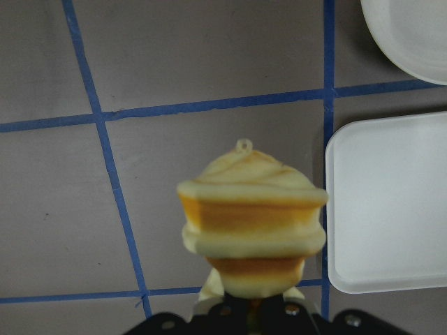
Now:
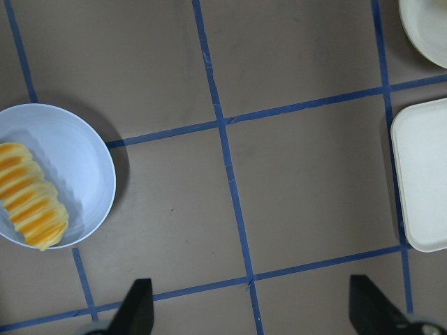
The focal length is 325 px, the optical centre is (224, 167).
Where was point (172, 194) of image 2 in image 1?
[44, 197]
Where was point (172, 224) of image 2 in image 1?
[49, 229]
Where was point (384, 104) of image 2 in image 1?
[323, 113]
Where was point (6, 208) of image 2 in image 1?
out of view
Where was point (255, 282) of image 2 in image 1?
[149, 297]
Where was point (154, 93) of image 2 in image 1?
[6, 70]
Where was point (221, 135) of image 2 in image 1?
[99, 132]
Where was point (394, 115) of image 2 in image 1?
[334, 130]
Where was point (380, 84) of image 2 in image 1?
[321, 86]
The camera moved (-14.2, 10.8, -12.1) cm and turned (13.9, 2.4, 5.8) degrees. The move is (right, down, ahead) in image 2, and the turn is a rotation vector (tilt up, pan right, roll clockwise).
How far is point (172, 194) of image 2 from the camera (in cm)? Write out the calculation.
Match in image 1: (44, 197)
Lens distortion: small
With the camera's turn undone = (44, 197) rotated by (-13.9, -2.4, -5.8) degrees = (22, 303)
Disparity in x = 22 − 172 = -150 px
Pixels from centre = 22 − 224 = -202 px
Depth = (focal length × move right − pixels from centre × move ahead) / disparity = (325 × (-14.2) − (-202) × (-12.1)) / (-150) = (-4615 − 2444.2) / (-150) = -7059.2 / (-150) = 47.1 cm
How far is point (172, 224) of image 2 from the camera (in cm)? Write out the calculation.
Match in image 1: (49, 229)
Lens distortion: small
With the camera's turn undone = (49, 229) rotated by (-13.9, -2.4, -5.8) degrees = (26, 340)
Disparity in x = 26 − 172 = -146 px
Pixels from centre = 26 − 224 = -198 px
Depth = (focal length × move right − pixels from centre × move ahead) / disparity = (325 × (-14.2) − (-198) × (-12.1)) / (-146) = (-4615 − 2395.8) / (-146) = -7010.8 / (-146) = 48.0 cm
